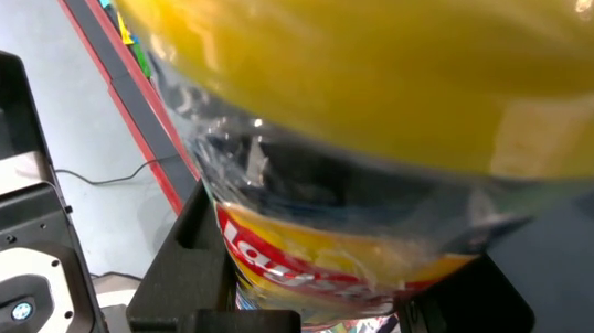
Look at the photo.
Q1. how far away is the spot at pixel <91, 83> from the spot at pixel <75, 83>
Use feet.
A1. About 0.2 feet

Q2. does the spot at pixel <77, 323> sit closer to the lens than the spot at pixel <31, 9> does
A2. Yes

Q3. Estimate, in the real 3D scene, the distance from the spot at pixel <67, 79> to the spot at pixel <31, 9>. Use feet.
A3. About 1.7 feet

